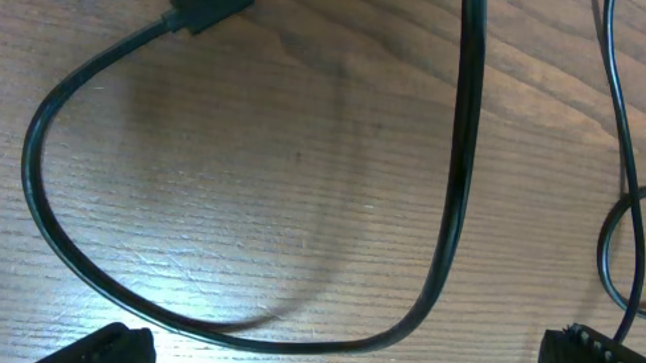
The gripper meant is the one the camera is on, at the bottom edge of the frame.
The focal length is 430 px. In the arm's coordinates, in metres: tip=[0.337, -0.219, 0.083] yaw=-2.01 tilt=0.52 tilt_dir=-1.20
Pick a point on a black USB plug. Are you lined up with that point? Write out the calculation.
Black USB plug: at (208, 0)
Spot straight below the gripper: (266, 259)
Error right in the picture ≈ -0.023 m
Error up in the picture ≈ 0.100 m
Picture right, in the arm's axes = (cos(yaw), sin(yaw)) = (cos(-2.01), sin(-2.01)) = (-0.425, -0.905)
Picture up, in the arm's axes = (-sin(yaw), cos(yaw)) = (0.905, -0.425)
Move = error right · picture right + error up · picture up = -0.023 · (-0.425, -0.905) + 0.100 · (0.905, -0.425) = (0.100, -0.022) m
Target = tip + move = (0.337, -0.219) + (0.100, -0.022) = (0.437, -0.241) m
Length of the move = √(0.100² + (-0.022)²) = 0.102 m
Lined up (within 0.02 m)? 0.102 ≥ 0.02, so no
